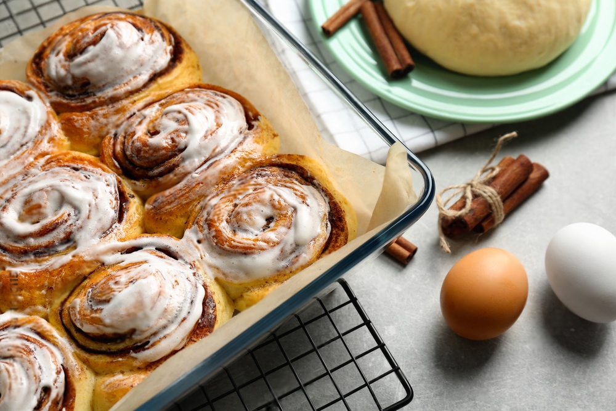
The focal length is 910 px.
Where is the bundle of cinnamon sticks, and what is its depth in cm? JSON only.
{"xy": [506, 188], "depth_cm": 55.4}
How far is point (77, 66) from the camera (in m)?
0.506
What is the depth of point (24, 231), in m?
0.463
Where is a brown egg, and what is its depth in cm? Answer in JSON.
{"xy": [484, 293], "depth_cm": 48.8}
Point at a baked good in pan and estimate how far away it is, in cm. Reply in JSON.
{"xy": [140, 304], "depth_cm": 43.2}
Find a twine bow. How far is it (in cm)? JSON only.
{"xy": [473, 191], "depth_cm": 55.5}
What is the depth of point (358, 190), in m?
0.484
